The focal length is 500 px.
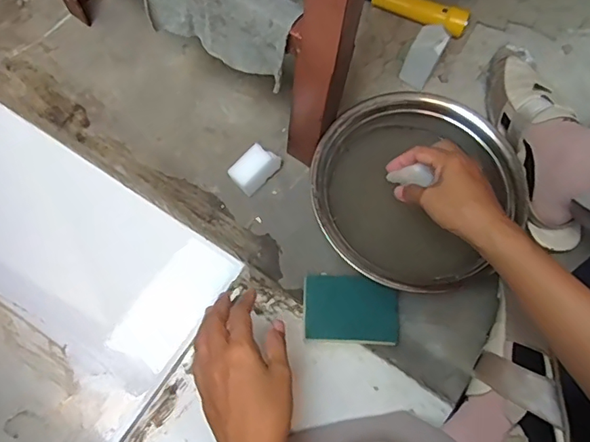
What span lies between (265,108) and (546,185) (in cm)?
34.9

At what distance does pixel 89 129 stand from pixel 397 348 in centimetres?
45.9

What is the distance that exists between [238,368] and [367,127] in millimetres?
329

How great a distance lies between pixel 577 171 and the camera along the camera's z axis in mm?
528

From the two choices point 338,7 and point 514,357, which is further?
point 514,357

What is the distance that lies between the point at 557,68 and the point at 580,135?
7.47 inches

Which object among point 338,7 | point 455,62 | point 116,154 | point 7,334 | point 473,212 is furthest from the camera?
point 455,62

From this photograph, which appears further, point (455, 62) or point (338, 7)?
point (455, 62)

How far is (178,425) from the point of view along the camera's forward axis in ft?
1.679

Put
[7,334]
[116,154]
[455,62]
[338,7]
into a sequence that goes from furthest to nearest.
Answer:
[455,62] > [116,154] > [7,334] > [338,7]

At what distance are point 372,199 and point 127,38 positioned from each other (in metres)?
0.395

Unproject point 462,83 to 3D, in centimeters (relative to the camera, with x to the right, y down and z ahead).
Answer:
(22.8, -18.6, 67.3)

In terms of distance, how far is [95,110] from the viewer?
0.633 m

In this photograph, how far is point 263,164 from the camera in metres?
0.583

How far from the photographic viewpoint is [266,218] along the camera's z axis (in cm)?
59.3

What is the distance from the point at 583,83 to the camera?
26.52 inches

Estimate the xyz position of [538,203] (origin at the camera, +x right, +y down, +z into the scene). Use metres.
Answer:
(0.275, -0.020, 0.559)

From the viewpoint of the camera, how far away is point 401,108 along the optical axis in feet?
1.920

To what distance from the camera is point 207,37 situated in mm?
501

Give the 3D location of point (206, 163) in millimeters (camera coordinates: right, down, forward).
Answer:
(-109, -71, 610)

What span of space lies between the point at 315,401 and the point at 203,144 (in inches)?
12.95

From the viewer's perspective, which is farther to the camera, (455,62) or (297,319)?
(455,62)

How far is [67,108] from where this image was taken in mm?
631
